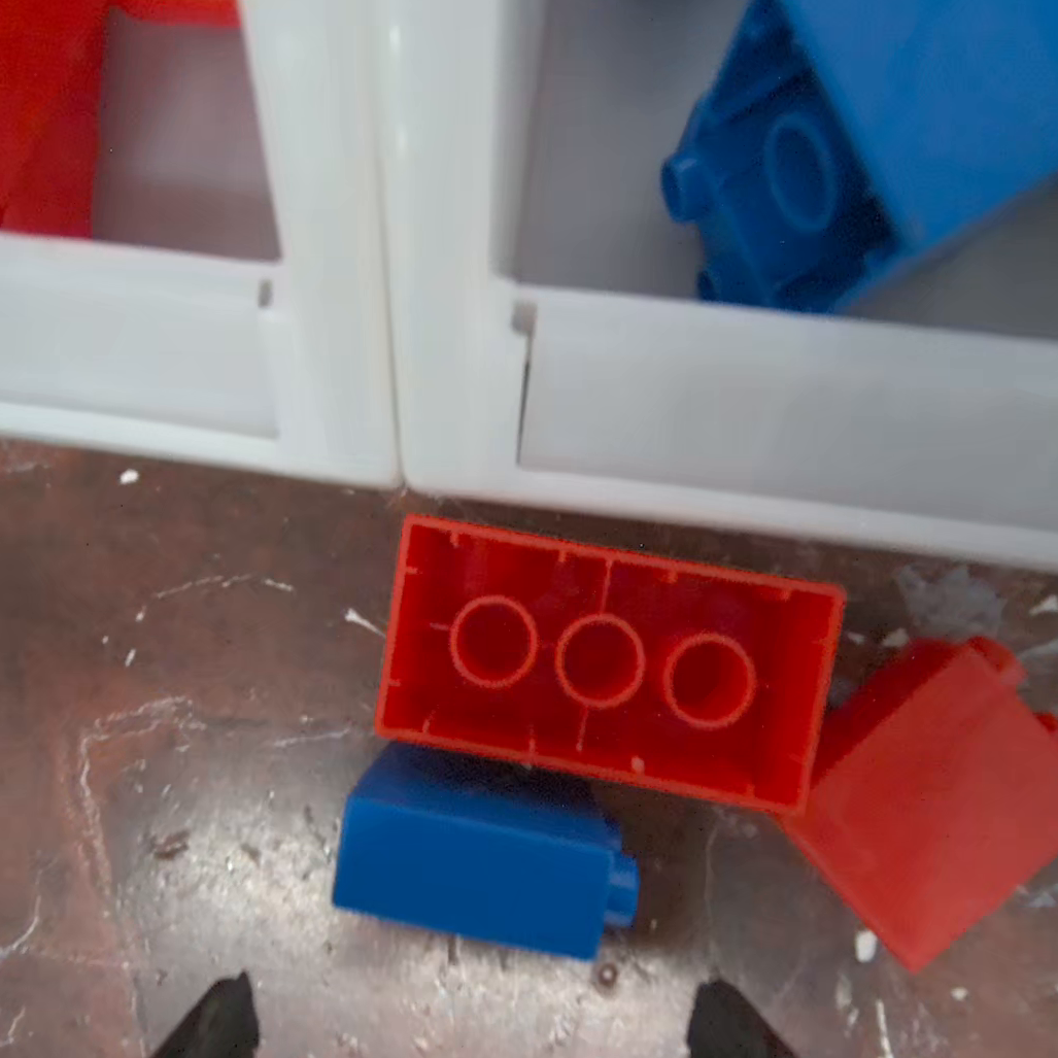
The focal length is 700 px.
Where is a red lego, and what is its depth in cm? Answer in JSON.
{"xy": [581, 659], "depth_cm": 10.7}
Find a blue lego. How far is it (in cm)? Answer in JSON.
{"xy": [478, 849], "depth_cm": 9.7}
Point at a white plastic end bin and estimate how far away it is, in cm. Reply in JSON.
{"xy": [190, 338], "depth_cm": 8.6}
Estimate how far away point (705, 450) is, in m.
0.085
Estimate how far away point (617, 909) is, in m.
0.101
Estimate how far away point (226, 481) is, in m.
0.129
